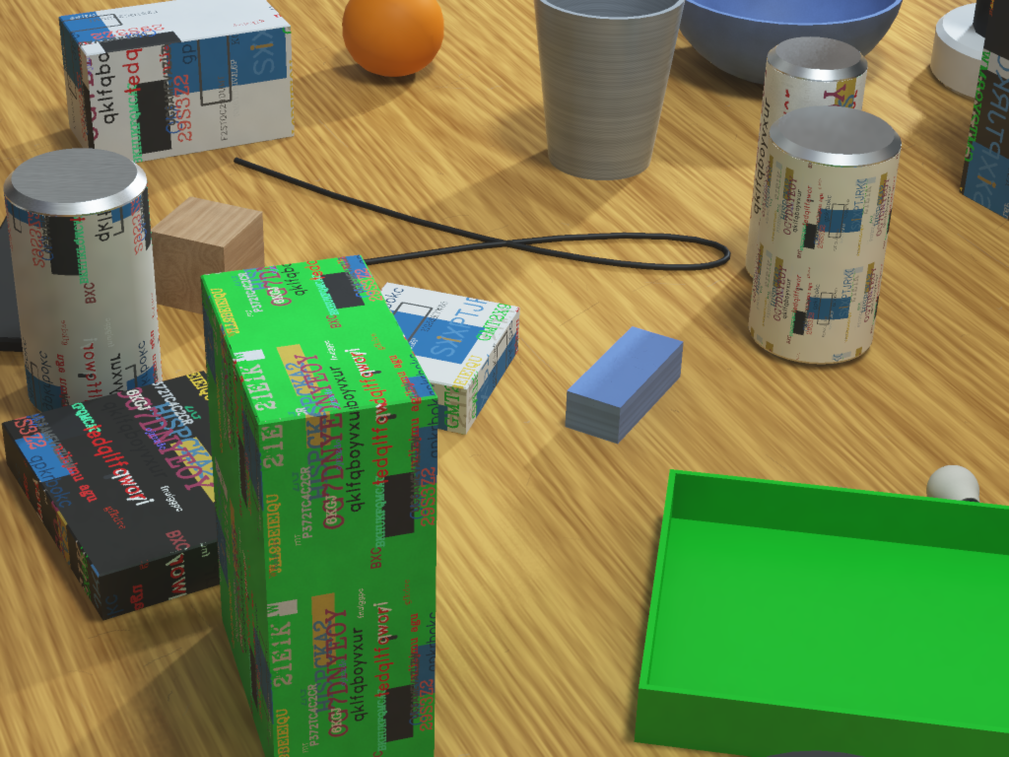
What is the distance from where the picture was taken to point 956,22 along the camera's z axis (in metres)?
1.345

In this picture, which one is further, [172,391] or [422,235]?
[422,235]

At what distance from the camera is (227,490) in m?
0.759

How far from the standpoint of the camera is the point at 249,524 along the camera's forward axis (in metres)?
0.713

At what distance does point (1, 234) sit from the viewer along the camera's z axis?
110.5 cm

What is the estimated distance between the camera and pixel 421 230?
3.742 feet

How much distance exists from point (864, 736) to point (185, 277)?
0.462m

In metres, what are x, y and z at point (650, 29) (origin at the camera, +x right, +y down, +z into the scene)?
(0.085, -0.204, 1.143)

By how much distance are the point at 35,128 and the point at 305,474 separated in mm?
640

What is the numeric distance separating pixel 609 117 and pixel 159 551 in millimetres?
461

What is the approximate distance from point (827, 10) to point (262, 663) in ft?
2.684

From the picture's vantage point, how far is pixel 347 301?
73.0 cm

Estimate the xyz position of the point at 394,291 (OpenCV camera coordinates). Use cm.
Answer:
(-5.7, -4.6, 102.3)

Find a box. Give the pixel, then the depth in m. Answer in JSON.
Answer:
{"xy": [177, 77], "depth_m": 1.188}

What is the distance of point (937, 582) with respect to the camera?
866 mm

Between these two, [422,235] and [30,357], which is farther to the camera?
[422,235]

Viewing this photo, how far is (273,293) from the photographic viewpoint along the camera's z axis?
734mm

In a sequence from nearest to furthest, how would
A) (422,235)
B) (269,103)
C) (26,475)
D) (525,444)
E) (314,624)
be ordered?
(314,624), (26,475), (525,444), (422,235), (269,103)
